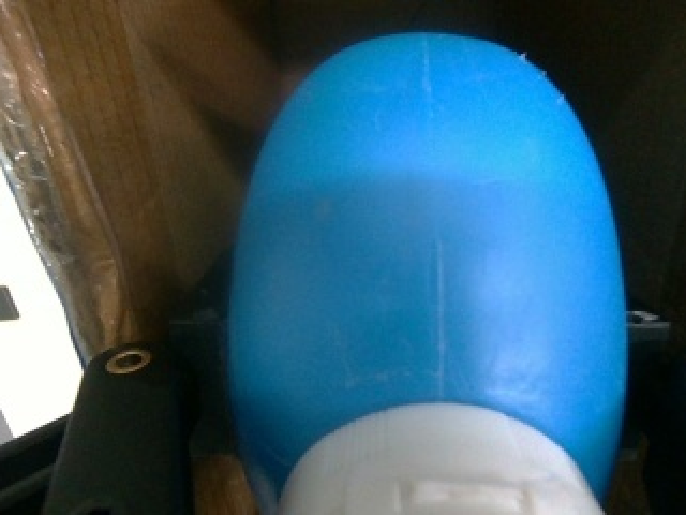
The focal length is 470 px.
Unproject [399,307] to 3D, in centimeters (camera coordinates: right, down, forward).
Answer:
(0.8, 0.7, 6.4)

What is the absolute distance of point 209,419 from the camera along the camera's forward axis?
81 mm

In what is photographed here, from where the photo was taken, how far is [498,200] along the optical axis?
6.6 cm

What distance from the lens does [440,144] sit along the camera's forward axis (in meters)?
0.067

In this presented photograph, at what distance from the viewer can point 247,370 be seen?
0.071 meters

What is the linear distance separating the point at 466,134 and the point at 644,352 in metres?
0.048

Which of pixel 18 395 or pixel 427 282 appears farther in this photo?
pixel 18 395

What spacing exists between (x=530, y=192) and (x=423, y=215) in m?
0.017

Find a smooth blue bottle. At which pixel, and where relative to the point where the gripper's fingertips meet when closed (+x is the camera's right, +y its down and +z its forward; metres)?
(431,234), offset (0.001, -0.010, -0.048)

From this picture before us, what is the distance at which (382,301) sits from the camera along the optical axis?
65 mm

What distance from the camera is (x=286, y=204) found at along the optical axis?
0.071 metres

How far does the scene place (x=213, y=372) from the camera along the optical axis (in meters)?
0.079

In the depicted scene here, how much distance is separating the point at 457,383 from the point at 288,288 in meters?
0.027

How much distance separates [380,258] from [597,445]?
42 mm

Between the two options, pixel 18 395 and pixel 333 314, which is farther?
pixel 18 395

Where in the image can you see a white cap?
(431, 477)

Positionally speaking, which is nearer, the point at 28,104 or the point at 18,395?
the point at 28,104

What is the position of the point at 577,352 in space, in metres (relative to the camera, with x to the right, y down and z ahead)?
(0.034, 0.014, 0.066)

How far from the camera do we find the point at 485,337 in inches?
2.46
